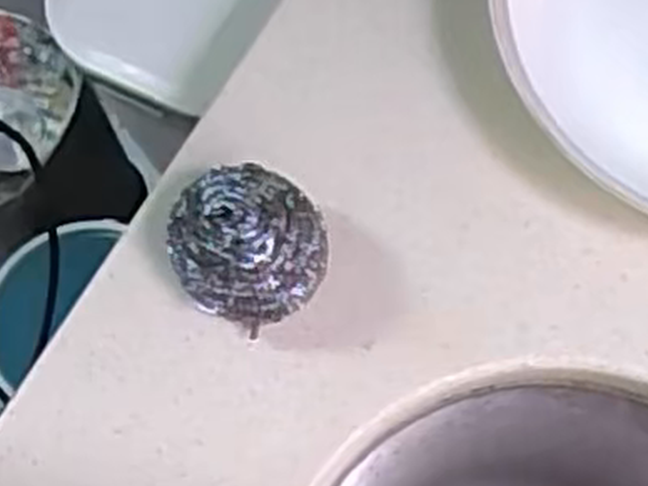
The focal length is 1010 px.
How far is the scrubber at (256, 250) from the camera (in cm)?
36.2
